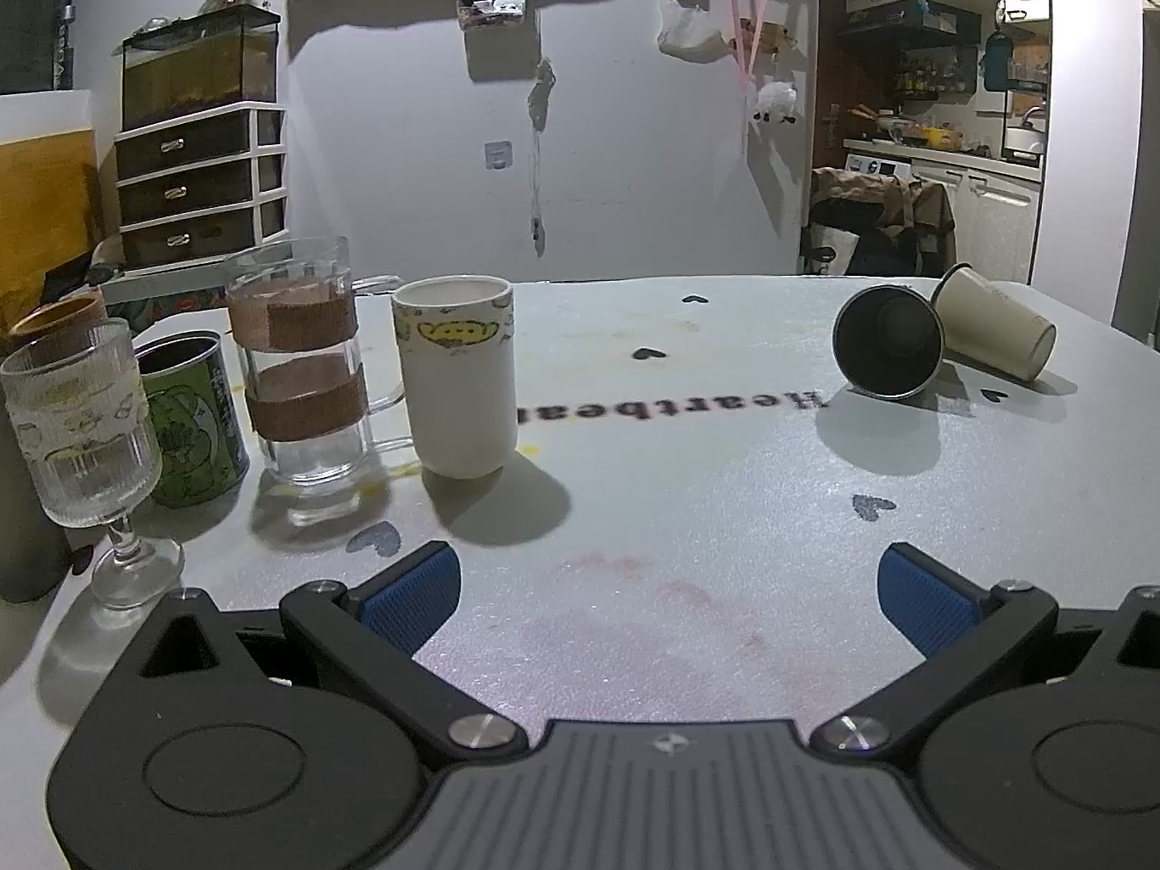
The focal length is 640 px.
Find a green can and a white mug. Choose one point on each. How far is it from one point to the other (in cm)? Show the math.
Green can: at (192, 418), depth ≈ 28.0 cm
White mug: at (456, 375), depth ≈ 30.4 cm
Gap across the image ≈ 16.1 cm
Depth gap = 30.4 - 28.0 = 2.4 cm
Total distance = √(gap across the image² + depth gap²) = √(16.1² + 2.4²) = 16.3 cm
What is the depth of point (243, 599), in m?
0.232
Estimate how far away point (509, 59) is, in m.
1.123
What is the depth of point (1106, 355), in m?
0.569
